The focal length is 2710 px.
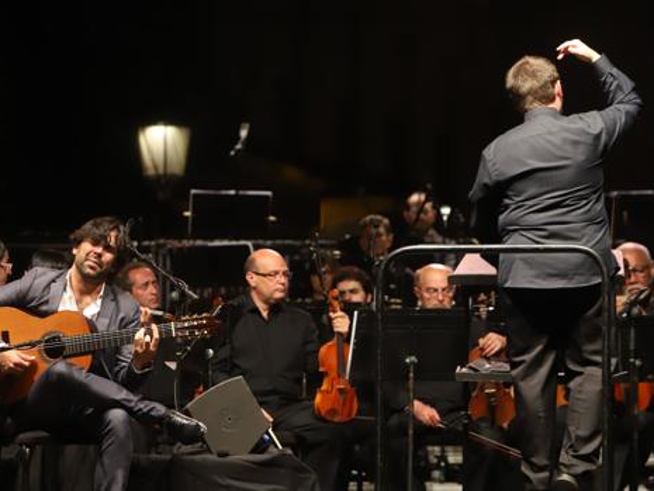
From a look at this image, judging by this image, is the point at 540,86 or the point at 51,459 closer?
the point at 540,86

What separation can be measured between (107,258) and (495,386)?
8.39 feet

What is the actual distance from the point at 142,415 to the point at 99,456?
30 centimetres

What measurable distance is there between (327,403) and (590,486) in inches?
198

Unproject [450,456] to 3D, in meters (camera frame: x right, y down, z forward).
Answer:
(0.94, 1.60, 20.54)

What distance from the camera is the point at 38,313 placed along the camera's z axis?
1386 centimetres

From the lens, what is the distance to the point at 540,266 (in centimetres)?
1077

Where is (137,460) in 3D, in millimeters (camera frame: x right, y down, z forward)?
(-972, 1101, 13872)

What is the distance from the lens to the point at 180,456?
14.0m

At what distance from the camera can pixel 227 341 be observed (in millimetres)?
16175

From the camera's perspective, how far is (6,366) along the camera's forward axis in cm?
1323

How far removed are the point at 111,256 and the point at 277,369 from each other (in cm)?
241

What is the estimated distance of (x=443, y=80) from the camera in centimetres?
2915

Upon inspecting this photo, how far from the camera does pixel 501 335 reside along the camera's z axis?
12762 mm

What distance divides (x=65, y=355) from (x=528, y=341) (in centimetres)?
346

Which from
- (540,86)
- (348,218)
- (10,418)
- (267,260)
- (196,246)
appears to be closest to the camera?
(540,86)

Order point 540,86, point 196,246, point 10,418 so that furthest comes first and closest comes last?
1. point 196,246
2. point 10,418
3. point 540,86

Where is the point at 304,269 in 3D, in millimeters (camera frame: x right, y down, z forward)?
(-173, 183, 20798)

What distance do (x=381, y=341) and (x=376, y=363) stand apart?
218 millimetres

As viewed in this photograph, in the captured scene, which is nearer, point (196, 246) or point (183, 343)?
point (183, 343)

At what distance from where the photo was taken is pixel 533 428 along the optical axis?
10715 mm

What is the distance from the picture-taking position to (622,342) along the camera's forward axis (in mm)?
14172

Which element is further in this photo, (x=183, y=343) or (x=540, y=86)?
(x=183, y=343)
